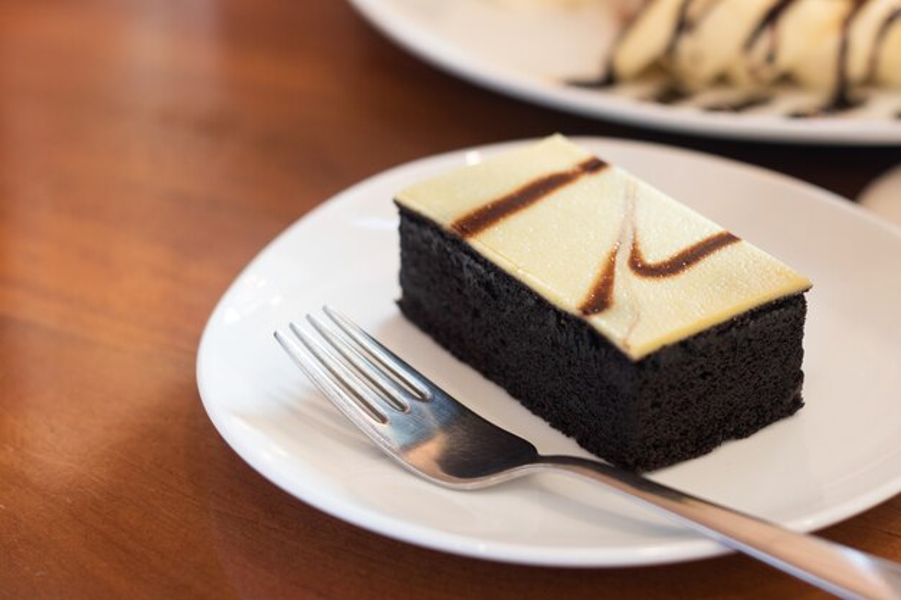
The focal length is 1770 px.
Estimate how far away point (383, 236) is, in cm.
48.7
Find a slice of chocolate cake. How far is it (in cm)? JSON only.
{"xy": [603, 302], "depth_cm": 39.2}
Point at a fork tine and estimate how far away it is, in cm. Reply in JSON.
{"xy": [346, 374], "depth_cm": 41.0}
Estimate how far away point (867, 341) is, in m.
0.438
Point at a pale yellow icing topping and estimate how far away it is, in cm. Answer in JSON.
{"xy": [603, 230], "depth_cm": 41.8}
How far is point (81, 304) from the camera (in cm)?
47.9
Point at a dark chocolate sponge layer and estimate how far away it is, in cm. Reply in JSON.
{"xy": [593, 366], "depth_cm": 39.6}
